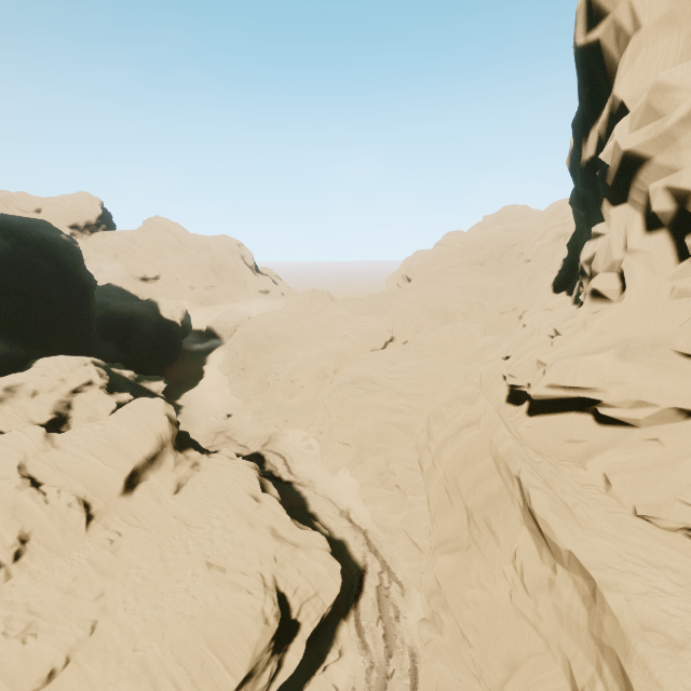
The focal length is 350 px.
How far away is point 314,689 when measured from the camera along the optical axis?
19609 millimetres

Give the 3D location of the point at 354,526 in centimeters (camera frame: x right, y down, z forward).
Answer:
(79, 1547, 2956)

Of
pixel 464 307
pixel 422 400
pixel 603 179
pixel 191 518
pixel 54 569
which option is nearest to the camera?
pixel 603 179

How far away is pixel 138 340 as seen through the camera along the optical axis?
60.8 m

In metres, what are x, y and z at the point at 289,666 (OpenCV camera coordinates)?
(-2.84, 16.43, 17.67)

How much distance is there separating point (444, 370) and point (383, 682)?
23.2 metres

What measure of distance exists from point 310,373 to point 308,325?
10.4 m

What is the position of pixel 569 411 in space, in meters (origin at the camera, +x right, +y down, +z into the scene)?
(7.56, 2.24, 11.66)

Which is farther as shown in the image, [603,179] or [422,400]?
[422,400]

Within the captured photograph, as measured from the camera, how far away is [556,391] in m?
10.8

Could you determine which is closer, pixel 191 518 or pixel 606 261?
pixel 606 261

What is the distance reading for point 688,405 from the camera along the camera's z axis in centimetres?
934

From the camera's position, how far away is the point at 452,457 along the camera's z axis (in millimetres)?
13930

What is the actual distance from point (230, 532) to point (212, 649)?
6.34 metres

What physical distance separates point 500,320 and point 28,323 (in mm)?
59718

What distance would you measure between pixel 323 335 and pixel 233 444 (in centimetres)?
1793

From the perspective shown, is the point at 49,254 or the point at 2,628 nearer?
the point at 2,628

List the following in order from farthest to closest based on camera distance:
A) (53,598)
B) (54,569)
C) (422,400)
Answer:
(422,400)
(54,569)
(53,598)

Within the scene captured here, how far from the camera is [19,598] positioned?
51.4 feet

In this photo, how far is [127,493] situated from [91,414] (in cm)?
1923

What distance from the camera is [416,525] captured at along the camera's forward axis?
25.6 m

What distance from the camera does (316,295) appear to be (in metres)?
56.2

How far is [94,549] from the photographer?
18.6m
